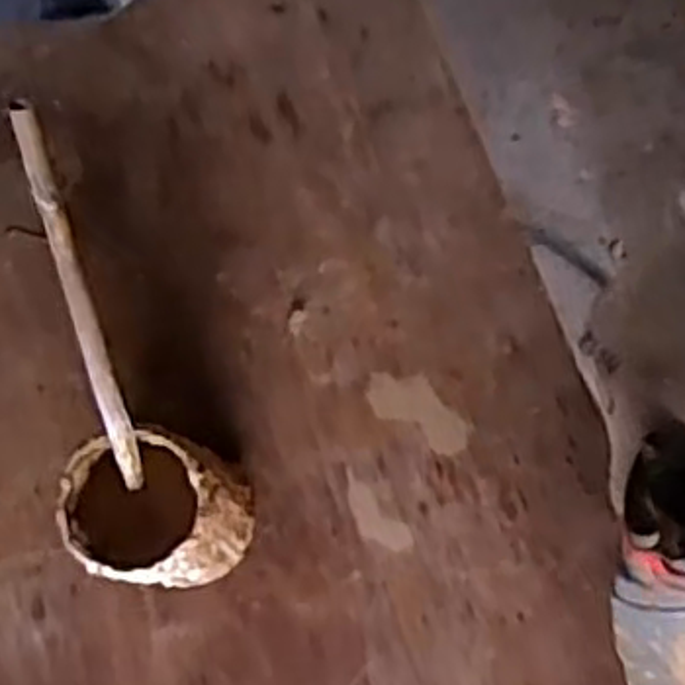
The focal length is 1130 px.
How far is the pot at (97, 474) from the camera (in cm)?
51.5
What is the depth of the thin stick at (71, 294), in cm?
41.9
